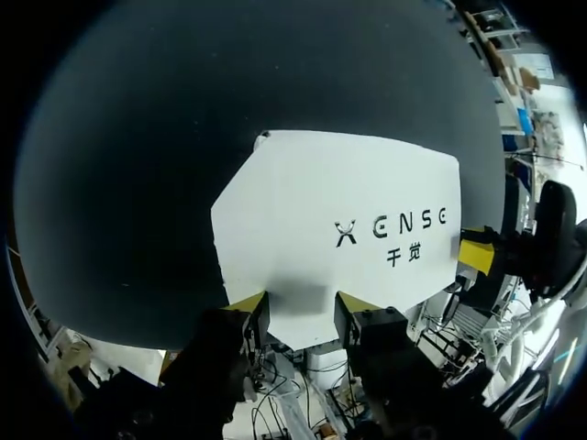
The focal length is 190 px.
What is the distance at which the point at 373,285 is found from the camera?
5.35 inches

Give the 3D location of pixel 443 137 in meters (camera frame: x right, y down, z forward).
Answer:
(0.190, -0.120, 0.187)

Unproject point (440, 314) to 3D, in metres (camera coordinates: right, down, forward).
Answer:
(1.135, 0.722, 1.157)

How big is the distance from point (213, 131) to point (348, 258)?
13.2 cm

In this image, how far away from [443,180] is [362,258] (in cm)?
12.4

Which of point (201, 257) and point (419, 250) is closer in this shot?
point (201, 257)

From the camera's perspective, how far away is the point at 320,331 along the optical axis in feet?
0.41

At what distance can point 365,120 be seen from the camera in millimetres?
150

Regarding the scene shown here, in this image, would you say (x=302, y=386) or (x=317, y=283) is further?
(x=302, y=386)

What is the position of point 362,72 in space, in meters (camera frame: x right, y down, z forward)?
(0.060, -0.153, 0.139)

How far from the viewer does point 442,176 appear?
5.96 inches

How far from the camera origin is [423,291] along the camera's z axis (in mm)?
167

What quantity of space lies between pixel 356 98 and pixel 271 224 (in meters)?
0.14

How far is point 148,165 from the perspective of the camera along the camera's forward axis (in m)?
0.10

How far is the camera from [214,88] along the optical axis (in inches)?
4.26

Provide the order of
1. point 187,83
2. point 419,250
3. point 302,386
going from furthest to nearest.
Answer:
point 302,386 → point 419,250 → point 187,83

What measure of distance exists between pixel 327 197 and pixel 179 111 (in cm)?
13.0

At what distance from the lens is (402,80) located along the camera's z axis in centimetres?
15.3

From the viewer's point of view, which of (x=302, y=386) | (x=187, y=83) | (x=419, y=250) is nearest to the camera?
(x=187, y=83)

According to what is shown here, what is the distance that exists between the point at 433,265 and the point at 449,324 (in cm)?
189.5

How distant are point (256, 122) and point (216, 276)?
12.2 centimetres

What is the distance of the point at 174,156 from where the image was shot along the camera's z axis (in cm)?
11.2

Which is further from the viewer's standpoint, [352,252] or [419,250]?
[419,250]
